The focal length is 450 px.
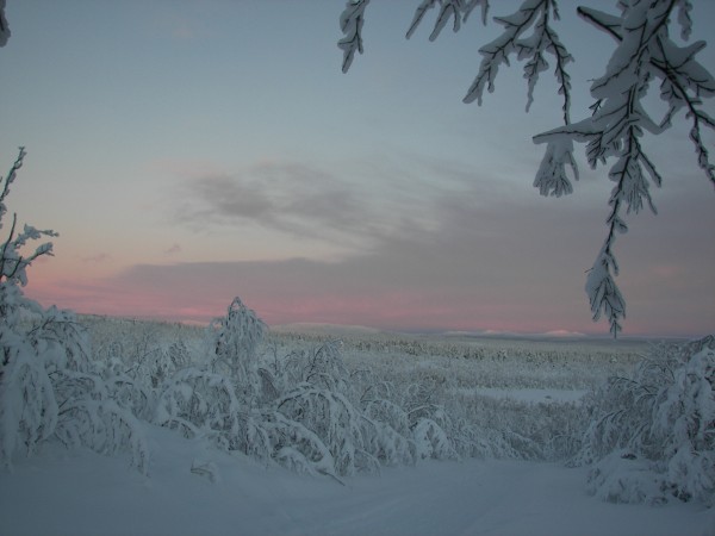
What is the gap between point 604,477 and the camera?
7.44 metres

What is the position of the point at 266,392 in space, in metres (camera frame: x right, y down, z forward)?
(-2.07, 2.83, 10.23)

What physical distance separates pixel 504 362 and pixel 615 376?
172ft

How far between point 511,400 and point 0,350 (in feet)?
106

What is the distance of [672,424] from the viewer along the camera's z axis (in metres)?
7.31

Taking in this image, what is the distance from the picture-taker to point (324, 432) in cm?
853

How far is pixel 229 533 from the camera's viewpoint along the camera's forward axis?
4.45 meters

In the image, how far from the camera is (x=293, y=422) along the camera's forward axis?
7.50 meters

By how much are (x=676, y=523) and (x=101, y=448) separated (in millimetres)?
6686

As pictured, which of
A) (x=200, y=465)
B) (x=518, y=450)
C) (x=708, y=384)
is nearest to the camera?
(x=200, y=465)

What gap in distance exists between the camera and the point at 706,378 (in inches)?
269

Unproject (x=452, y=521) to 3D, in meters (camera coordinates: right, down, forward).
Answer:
(1.36, 3.64, 6.48)

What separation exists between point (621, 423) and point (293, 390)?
27.4 ft

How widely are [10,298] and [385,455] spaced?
8.07 meters

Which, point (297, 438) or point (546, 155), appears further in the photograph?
point (297, 438)

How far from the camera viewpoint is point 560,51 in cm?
238

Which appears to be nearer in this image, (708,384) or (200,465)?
(200,465)

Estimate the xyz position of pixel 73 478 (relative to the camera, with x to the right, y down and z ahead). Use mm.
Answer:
(-2594, 1919, 4109)

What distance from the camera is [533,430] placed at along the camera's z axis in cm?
2273

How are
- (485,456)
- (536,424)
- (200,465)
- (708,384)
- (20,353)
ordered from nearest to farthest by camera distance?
(20,353), (200,465), (708,384), (485,456), (536,424)

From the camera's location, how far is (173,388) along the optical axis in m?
7.03

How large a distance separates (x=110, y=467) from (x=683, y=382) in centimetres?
798
